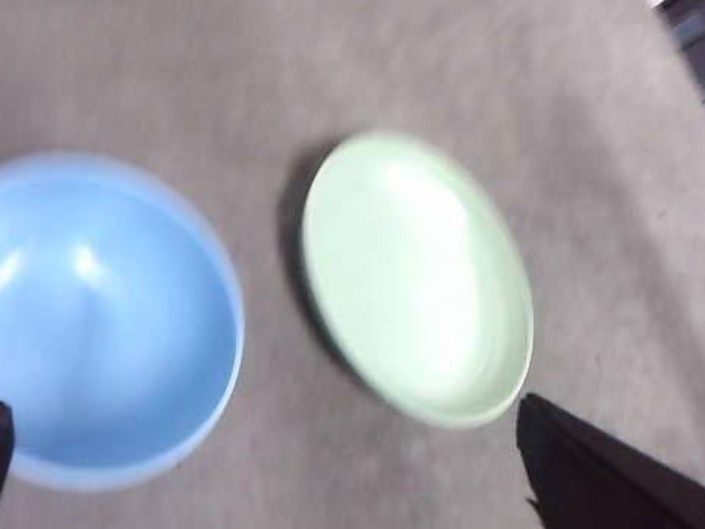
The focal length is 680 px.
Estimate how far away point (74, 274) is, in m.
0.332
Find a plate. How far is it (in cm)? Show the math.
Pixel: (415, 278)
Edges: (333, 149), (500, 415)
Span in the image = √((500 - 333)² + (415 - 149)²) = 314 px
True span ≈ 20.0 cm
Distance = focal length · true span / span in the image = 680 · 20.0 / 314 = 43.3 cm
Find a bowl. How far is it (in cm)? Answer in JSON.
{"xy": [74, 320], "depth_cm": 32.8}
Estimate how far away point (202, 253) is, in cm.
32.5
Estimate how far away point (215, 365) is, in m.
0.314
